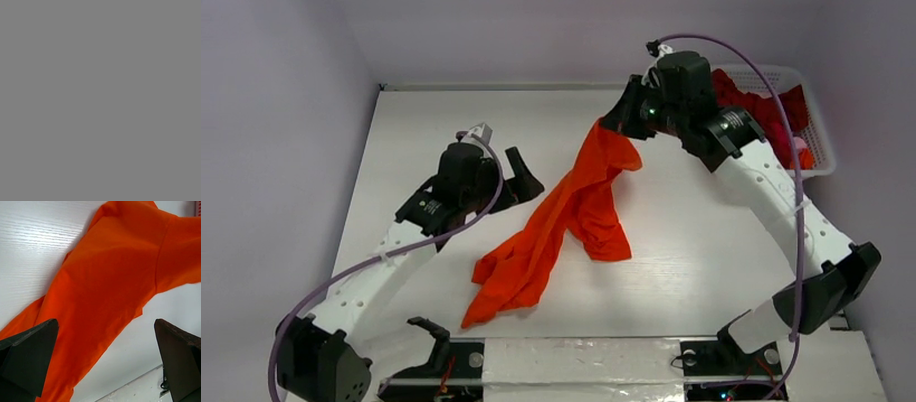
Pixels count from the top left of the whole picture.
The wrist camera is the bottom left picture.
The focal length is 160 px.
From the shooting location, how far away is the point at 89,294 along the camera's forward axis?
26.3cm

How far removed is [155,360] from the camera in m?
0.477

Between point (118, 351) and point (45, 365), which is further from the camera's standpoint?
point (118, 351)

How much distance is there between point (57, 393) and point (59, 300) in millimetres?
161

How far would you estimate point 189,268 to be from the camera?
0.646 ft

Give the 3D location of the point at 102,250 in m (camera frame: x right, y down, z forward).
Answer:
(0.003, -0.078, 0.254)

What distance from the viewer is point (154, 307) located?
0.456 metres

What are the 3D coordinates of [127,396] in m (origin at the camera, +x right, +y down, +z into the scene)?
(0.073, 0.252, 0.426)

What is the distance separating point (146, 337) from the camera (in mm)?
448

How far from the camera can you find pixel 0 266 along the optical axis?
256mm

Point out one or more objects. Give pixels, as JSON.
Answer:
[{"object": "orange shirt", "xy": [115, 281]}]

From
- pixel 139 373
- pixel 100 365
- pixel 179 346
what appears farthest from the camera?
pixel 139 373

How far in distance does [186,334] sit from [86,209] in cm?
31.1

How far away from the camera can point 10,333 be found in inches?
10.36

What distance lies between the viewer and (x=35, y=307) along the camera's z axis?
11.04 inches

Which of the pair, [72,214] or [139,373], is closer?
[72,214]

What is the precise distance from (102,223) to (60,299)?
160 millimetres

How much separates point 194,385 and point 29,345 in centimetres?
9.4
